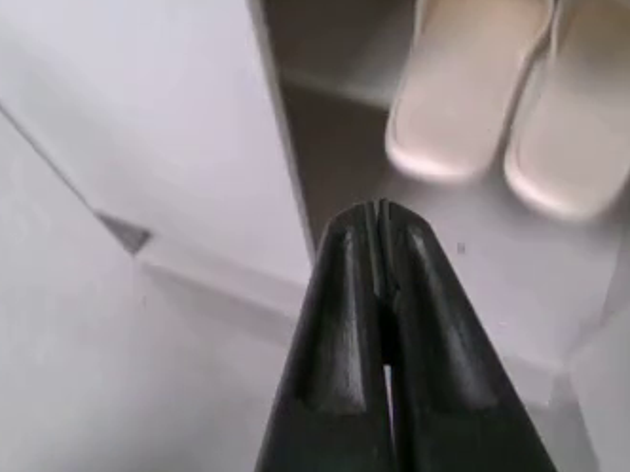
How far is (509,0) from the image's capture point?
44.7 centimetres

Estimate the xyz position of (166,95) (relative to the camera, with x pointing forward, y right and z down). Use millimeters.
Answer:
(387, -91, -86)

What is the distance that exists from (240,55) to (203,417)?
0.627 meters

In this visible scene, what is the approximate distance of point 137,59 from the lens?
365 mm

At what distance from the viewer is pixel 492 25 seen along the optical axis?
0.447 m

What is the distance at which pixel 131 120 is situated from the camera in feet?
1.394

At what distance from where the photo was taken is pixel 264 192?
17.56 inches

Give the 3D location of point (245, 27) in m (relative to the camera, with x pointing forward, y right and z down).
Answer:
(0.313, -0.034, -0.104)

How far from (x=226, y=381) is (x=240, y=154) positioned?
523mm

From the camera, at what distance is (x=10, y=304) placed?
97.5 cm

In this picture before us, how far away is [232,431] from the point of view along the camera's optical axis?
0.830m

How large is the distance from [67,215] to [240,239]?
1.993 ft

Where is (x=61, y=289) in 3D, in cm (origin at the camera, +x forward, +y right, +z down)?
(97.5, -39.4, 8.3)

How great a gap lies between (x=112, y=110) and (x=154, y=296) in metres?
0.555

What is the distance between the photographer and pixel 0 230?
3.441ft

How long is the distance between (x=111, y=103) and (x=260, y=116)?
0.113 meters

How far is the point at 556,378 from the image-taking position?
2.147ft

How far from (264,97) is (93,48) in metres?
0.108
